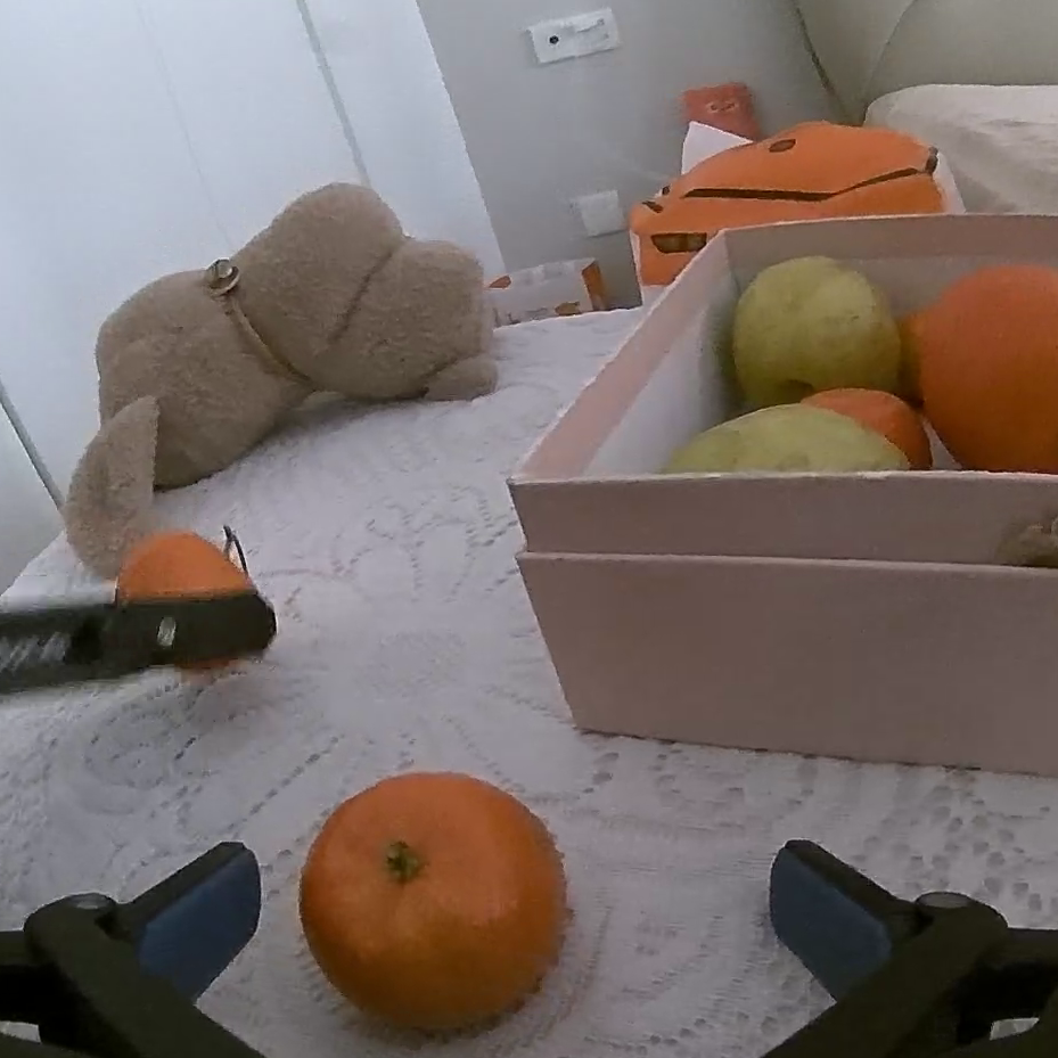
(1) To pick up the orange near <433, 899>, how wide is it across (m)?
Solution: 0.045 m
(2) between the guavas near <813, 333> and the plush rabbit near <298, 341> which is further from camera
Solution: the plush rabbit
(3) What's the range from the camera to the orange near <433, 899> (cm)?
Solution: 12.6 cm
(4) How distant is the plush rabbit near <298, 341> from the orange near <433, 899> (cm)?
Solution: 33.0 cm
